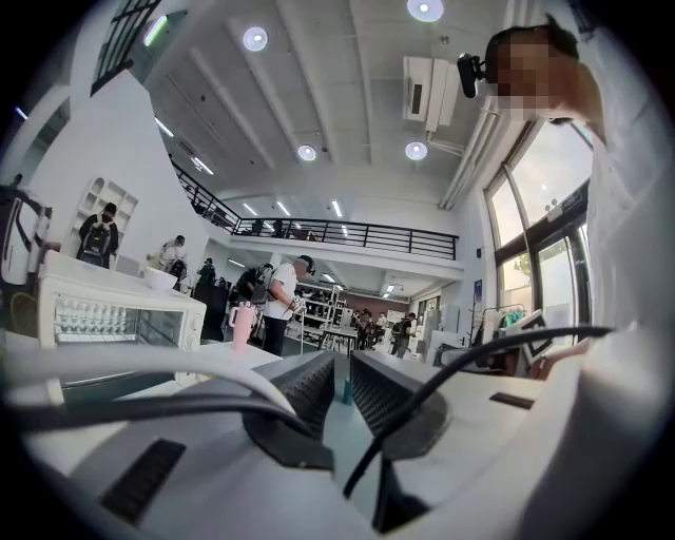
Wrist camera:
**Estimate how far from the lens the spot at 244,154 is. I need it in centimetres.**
438 centimetres

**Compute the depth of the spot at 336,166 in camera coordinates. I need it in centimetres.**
499 centimetres

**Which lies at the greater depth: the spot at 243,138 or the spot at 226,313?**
The spot at 243,138

